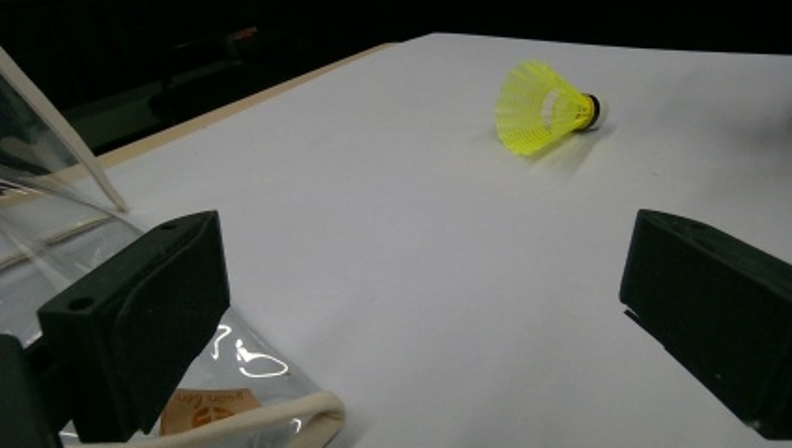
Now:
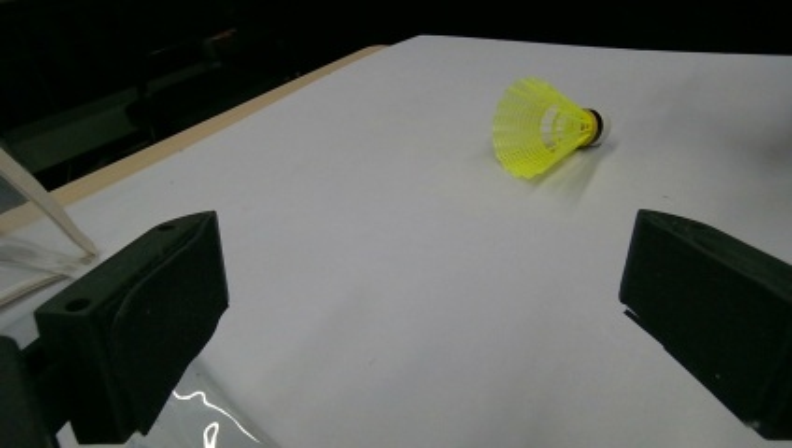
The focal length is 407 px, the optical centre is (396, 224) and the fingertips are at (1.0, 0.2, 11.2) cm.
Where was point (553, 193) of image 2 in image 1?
[550, 169]
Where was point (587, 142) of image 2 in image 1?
[584, 125]
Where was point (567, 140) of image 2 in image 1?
[566, 122]
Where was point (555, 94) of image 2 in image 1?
[555, 76]
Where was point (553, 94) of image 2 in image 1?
[553, 76]
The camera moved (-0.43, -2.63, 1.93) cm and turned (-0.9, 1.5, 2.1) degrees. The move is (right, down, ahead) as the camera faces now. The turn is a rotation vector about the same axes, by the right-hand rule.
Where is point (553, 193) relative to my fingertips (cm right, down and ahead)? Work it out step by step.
In image 1: (550, 169)
Lens distortion: small
Without the rotation = (550, 169) rotated by (0.9, -1.5, -2.1) degrees = (536, 158)
Parallax in y = 158 - 193 = -35 px
Pixels from centre = 158 - 224 = -66 px
Depth = (focal length * move down - pixels from centre * move ahead) / parallax = (407 * (-2.63) - (-66) * 1.93) / (-35) = (-1070.41 - (-127.38)) / (-35) = -943.03 / (-35) = 26.9 cm
Right of the camera = (x - centre x) * depth / focal length = (553 - 396) * 26.9 / 407 = 10.4 cm
Down from the camera = (y - centre y) * depth / focal length = (193 - 224) * 26.9 / 407 = -2.0 cm
From the fingertips = (right, down, depth) - fingertips = (10.4, -2.0, 26.9) - (1.0, 0.2, 11.2) = (9.4, -2.2, 15.7) cm
Is that point where the fingertips would close? no
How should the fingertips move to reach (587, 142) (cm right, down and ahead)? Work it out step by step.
In image 1: (584, 125)
Lens distortion: small
Without the rotation = (584, 125) rotated by (0.9, -1.5, -2.1) degrees = (568, 113)
Parallax in y = 113 - 142 = -29 px
Pixels from centre = 113 - 224 = -111 px
Depth = (focal length * move down - pixels from centre * move ahead) / parallax = (407 * (-2.63) - (-111) * 1.93) / (-29) = (-1070.41 - (-214.23)) / (-29) = -856.18 / (-29) = 29.5 cm
Right of the camera ~ 14.0 cm
Down from the camera ~ -6.0 cm
From the fingertips = (right, down, depth) - fingertips = (14.0, -6.0, 29.5) - (1.0, 0.2, 11.2) = (13.0, -6.2, 18.3) cm
Is that point where the fingertips would close? no
